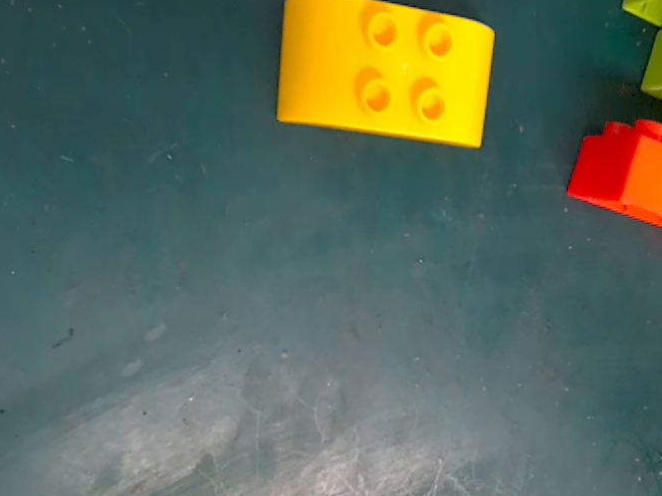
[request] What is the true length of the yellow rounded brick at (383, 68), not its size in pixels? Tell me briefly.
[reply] Estimated 59 millimetres.
